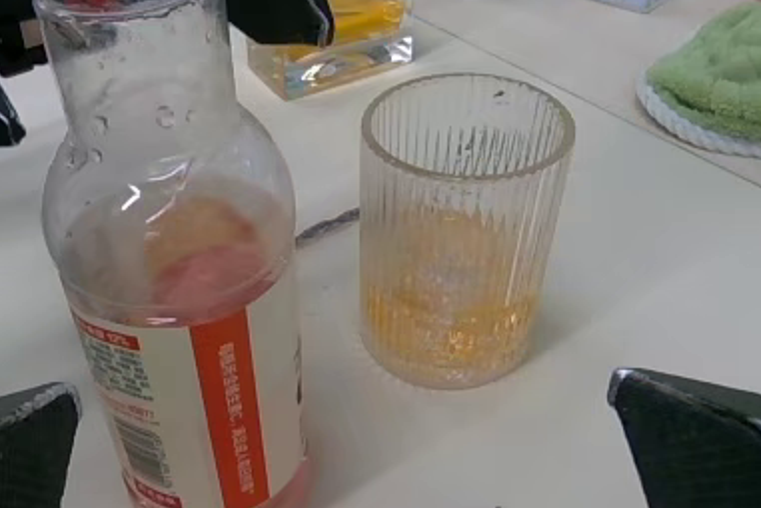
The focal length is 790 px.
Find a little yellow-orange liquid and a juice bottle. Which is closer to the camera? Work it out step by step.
Little yellow-orange liquid: pixel (450, 317), depth ≈ 27.3 cm
Juice bottle: pixel (176, 253), depth ≈ 17.1 cm
Compare the depths: 17.1 < 27.3
Closer: juice bottle
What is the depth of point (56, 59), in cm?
15.1
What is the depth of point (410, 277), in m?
0.268
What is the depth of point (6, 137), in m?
0.156
